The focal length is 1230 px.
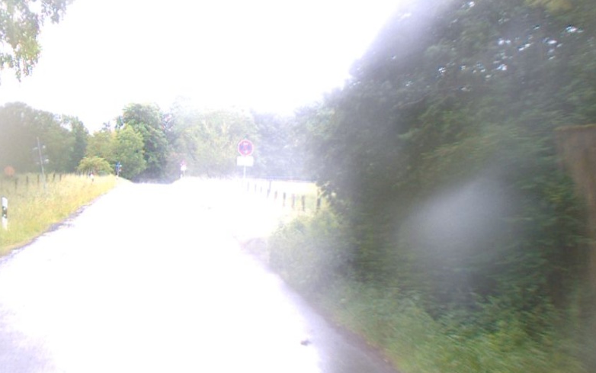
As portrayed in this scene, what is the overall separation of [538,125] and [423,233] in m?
1.65

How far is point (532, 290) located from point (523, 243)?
43 cm

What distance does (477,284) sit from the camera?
12086mm

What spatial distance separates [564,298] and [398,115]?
4.05 metres

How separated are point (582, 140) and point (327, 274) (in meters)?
4.96

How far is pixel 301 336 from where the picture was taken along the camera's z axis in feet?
39.8

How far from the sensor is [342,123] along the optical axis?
1413cm

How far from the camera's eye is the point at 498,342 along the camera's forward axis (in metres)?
10.1

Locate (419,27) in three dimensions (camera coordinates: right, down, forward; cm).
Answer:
(148, -187, 1531)

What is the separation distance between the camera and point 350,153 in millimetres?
14084

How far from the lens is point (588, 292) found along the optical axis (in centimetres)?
1138

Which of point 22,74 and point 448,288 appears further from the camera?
point 22,74

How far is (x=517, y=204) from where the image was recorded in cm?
1164

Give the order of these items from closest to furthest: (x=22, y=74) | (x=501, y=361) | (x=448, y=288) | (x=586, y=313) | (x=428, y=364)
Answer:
(x=501, y=361)
(x=428, y=364)
(x=586, y=313)
(x=448, y=288)
(x=22, y=74)

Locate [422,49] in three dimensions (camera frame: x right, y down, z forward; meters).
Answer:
(1.33, -1.40, 13.42)

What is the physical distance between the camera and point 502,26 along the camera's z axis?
13.6 meters

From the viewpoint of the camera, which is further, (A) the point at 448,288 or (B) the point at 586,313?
(A) the point at 448,288

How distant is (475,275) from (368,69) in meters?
3.01

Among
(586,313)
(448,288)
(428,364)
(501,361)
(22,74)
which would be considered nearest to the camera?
(501,361)

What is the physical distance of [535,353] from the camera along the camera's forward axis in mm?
9940

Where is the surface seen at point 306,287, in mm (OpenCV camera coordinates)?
(101, 1348, 17263)

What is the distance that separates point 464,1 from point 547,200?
11.1ft

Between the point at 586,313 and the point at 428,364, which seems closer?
the point at 428,364
